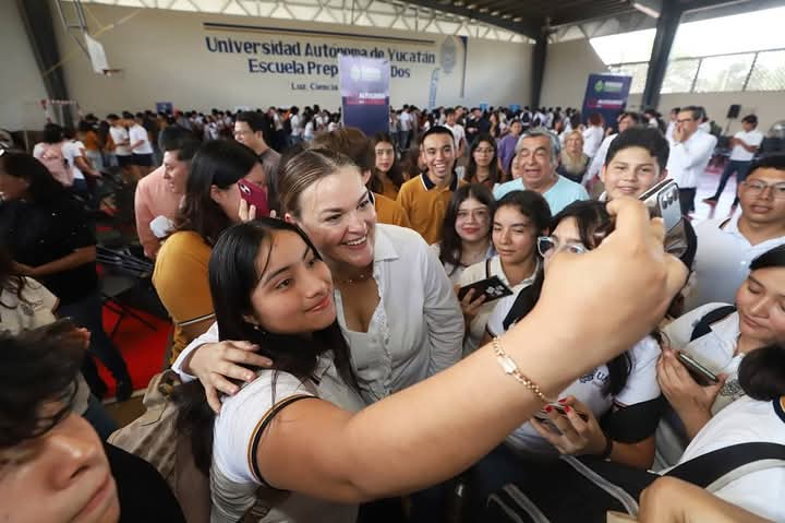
How far from the camera would you say the phone held up for selfie at pixel [668, 214] is? Answer: I'd say 22.0 inches.
